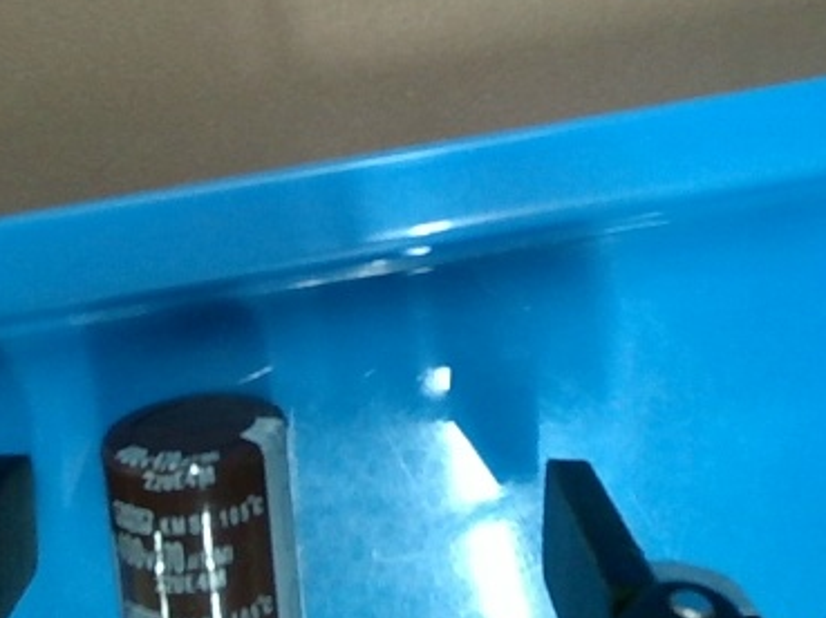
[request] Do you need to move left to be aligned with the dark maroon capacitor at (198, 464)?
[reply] Yes.
